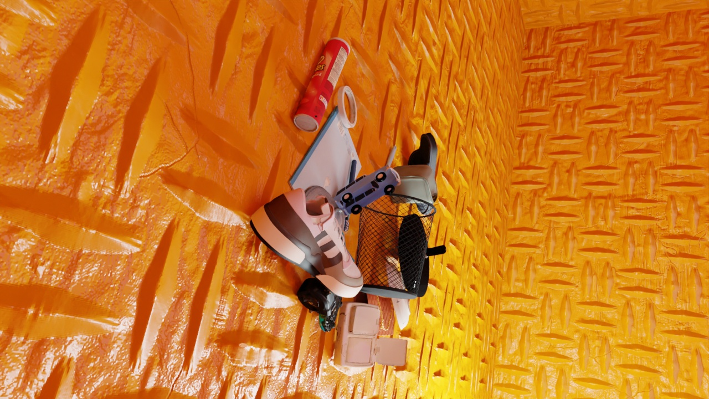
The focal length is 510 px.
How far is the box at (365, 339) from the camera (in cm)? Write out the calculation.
Opposite edges: (335, 341), (407, 341)
Physical span across the line of sight ≈ 16.6 cm
Apparent span = 407 − 335 = 72 px
Depth = focal length × physical span ÷ apparent span = 510 × 16.6 ÷ 72 = 117.6 cm
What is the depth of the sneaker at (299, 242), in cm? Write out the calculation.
Opposite edges: (255, 211), (362, 286)
Physical span across the line of sight ≈ 23.8 cm
Apparent span = √((362 − 255)² + (286 − 211)²) = 131 px
Depth = focal length × physical span ÷ apparent span = 510 × 23.8 ÷ 131 = 92.7 cm
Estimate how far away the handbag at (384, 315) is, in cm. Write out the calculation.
Opposite edges: (361, 292), (392, 335)
Physical span across the line of sight ≈ 13.4 cm
Apparent span = √((392 − 361)² + (335 − 292)²) = 53 px
Depth = focal length × physical span ÷ apparent span = 510 × 13.4 ÷ 53 = 128.9 cm
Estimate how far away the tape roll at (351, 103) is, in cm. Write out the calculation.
Opposite edges: (344, 85), (351, 128)
Physical span across the line of sight ≈ 9.6 cm
Apparent span = √((351 − 344)² + (128 − 85)²) = 44 px
Depth = focal length × physical span ÷ apparent span = 510 × 9.6 ÷ 44 = 111.3 cm
